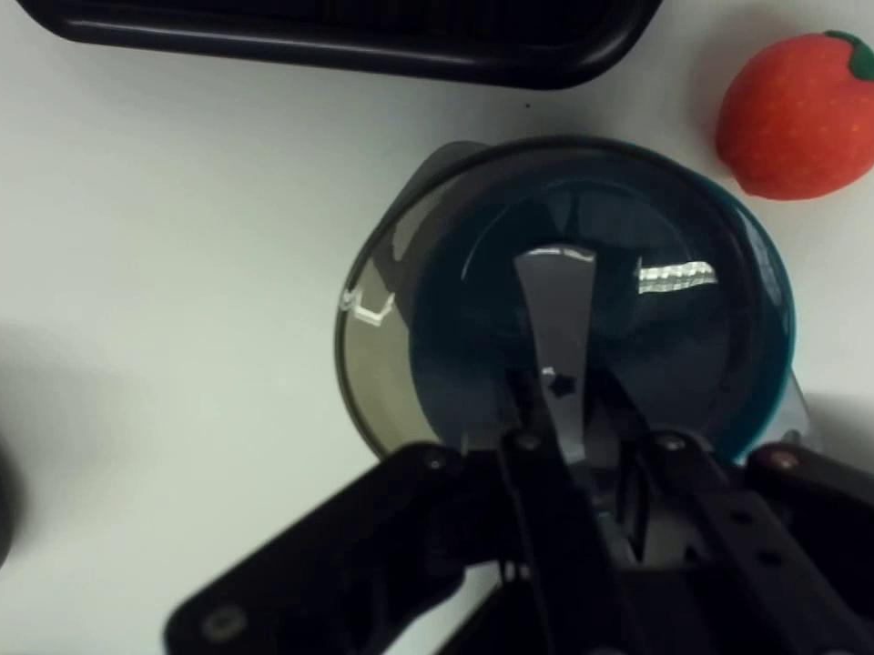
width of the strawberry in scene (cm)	5.2
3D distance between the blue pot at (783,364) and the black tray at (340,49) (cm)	18.4
